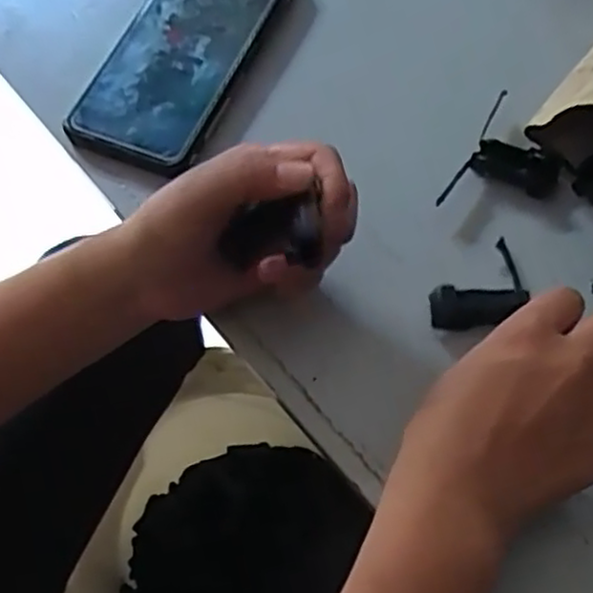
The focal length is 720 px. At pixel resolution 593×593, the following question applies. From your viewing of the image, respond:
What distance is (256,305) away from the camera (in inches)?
14.62

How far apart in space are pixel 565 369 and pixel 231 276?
0.158 metres

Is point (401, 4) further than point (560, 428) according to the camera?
Yes

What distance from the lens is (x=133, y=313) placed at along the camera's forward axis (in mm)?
360

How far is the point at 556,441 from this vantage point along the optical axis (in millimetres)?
273

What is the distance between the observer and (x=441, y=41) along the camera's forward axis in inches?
19.84

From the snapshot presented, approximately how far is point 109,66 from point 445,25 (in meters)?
0.218

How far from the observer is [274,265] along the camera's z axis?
1.114 feet

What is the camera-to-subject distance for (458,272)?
0.384 meters

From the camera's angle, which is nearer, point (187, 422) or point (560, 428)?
point (560, 428)

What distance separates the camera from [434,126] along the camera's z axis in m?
0.541

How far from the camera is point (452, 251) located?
1.278ft

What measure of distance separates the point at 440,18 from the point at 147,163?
21.7 cm

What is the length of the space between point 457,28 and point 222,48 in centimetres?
16.0

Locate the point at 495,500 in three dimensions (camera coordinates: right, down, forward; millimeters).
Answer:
(79, 81, 274)

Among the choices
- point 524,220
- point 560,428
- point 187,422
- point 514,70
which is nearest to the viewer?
point 560,428

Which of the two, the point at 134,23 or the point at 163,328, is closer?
the point at 134,23

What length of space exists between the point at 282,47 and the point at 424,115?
0.132 m

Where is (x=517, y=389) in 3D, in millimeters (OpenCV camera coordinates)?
(88, 37, 280)

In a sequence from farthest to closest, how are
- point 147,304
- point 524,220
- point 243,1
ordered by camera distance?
point 243,1, point 524,220, point 147,304

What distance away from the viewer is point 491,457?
0.275 m

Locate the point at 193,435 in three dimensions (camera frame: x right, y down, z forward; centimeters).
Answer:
(-10.7, 14.9, 75.2)

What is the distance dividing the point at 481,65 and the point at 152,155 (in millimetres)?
250
